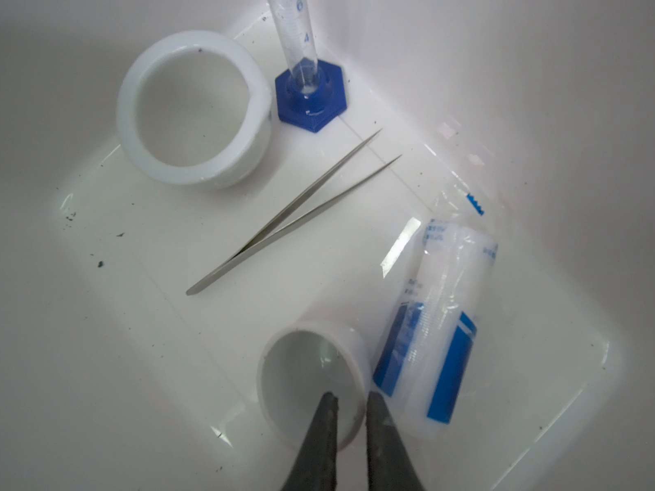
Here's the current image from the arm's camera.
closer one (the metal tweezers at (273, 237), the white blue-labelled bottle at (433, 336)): the white blue-labelled bottle
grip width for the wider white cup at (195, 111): 7.3 cm
